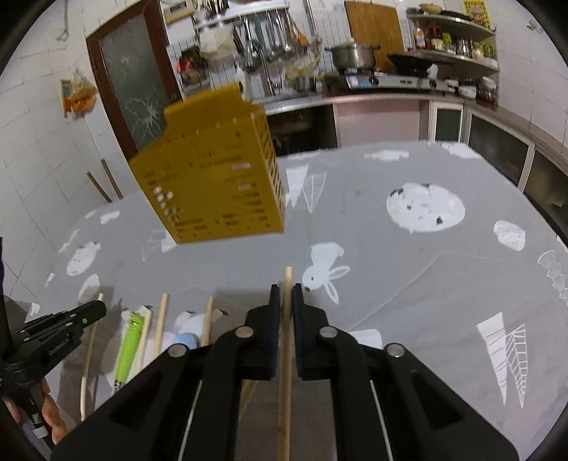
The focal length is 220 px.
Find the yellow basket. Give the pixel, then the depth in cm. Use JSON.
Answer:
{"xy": [220, 177], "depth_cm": 20.2}

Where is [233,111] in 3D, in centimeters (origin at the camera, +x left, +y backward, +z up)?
(6.0, -22.2, 14.2)

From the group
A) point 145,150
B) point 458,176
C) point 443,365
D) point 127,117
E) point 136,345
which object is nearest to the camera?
point 443,365

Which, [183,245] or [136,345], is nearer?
[136,345]

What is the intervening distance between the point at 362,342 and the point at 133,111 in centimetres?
179.4

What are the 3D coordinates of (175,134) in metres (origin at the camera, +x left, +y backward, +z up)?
(0.142, -0.238, 0.128)

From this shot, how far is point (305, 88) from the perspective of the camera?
1.117 meters

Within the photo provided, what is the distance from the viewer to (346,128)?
0.942 meters

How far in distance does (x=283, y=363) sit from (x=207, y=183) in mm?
177

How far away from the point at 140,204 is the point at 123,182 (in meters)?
1.533

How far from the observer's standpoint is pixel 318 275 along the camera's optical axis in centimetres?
19.2

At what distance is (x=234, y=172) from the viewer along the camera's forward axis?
19.8 cm

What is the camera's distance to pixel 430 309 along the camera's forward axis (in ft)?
0.463

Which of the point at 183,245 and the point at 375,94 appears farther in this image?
the point at 375,94

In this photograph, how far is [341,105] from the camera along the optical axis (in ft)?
2.814

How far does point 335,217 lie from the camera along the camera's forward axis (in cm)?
24.2

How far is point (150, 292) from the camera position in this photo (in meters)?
0.213

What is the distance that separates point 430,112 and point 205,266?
1.287m
